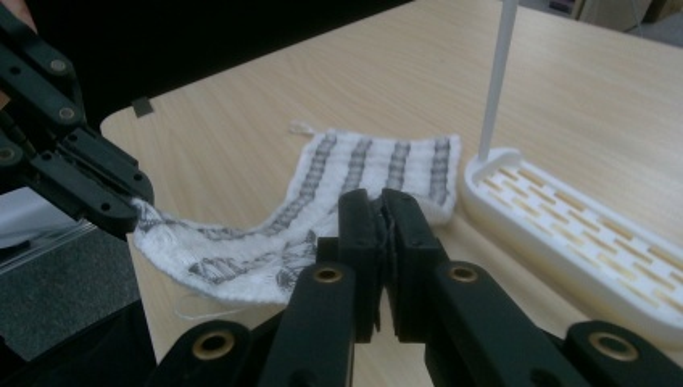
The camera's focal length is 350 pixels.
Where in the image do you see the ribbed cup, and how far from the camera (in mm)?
I'd need a view that shows the ribbed cup, and this one doesn't.
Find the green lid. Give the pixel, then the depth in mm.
I can't see the green lid here.
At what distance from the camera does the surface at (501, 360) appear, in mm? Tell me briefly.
49 millimetres from the camera.
